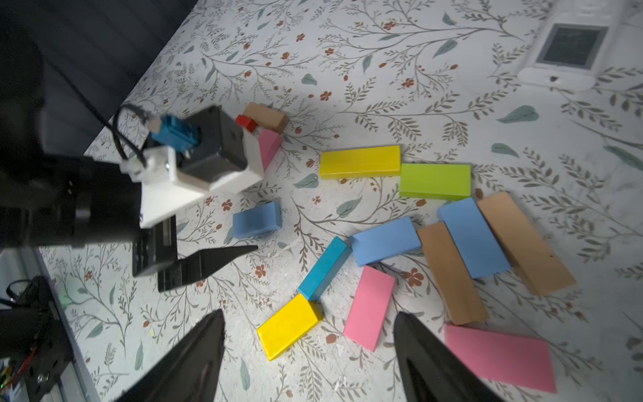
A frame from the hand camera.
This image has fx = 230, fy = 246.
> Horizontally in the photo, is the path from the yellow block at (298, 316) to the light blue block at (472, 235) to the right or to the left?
right
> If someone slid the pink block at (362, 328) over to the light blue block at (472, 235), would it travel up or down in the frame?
up
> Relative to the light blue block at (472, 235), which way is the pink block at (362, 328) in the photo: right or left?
left
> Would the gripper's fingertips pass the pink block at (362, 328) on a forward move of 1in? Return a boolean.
false
